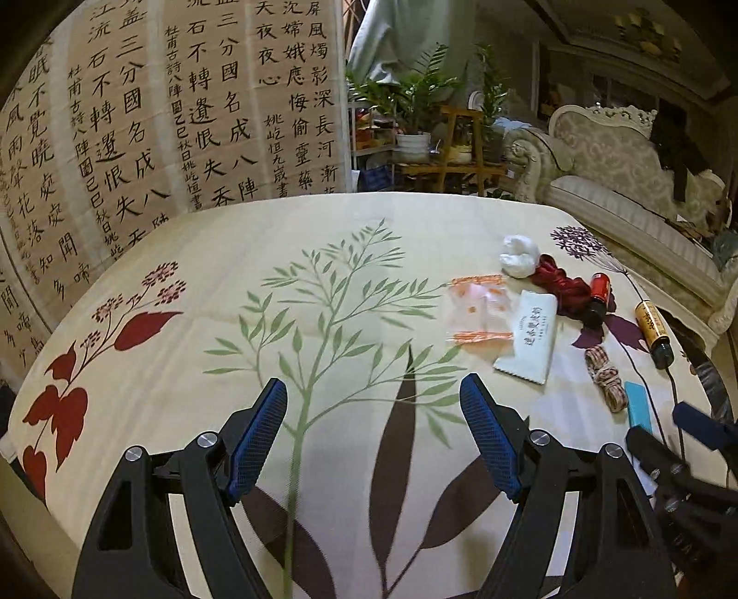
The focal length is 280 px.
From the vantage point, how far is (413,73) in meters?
0.94

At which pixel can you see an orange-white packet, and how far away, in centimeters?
(480, 314), 19.0 centimeters

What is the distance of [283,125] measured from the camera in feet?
2.48

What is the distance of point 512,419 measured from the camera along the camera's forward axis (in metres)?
0.08

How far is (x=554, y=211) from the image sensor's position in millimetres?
391

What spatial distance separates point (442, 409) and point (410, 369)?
3.4 centimetres

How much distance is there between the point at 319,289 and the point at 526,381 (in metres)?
0.18

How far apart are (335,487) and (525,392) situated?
0.13 m

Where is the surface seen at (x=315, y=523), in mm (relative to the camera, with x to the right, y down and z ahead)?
(-27, 102, 106)

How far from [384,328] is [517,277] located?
13.9 centimetres

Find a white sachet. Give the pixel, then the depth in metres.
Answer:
[531,341], 0.176 metres

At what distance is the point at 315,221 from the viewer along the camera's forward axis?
0.35 m

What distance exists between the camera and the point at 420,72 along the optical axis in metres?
0.93

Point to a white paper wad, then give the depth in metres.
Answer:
(520, 256), 0.232 metres

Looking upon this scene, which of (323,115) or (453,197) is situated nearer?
(453,197)

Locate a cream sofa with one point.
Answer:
[623,184]

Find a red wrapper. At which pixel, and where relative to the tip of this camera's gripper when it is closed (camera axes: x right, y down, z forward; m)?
(561, 284), offset (0.167, -0.058, 0.080)

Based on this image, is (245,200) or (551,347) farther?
(245,200)

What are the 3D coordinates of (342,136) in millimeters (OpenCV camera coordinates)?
(-113, -650, 914)

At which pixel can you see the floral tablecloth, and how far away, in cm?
(231, 277), 26.4 cm

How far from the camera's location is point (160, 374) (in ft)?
0.55

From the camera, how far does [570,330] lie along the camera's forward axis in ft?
0.63

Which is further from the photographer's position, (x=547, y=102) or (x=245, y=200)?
(x=547, y=102)
